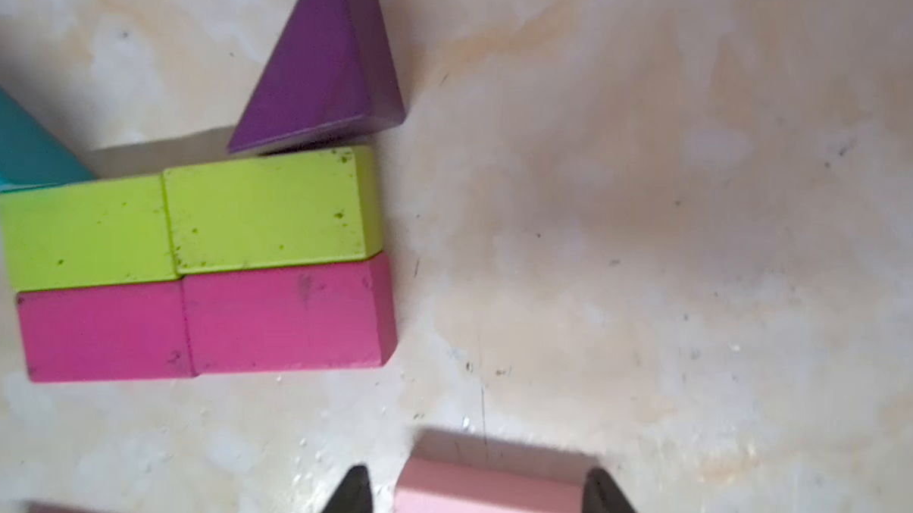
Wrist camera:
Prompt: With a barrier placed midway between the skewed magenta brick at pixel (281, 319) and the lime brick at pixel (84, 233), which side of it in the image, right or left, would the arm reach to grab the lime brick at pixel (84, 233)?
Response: left

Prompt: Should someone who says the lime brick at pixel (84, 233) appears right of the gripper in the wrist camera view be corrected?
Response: yes

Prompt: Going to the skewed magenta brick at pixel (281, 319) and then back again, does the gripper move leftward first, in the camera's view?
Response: yes

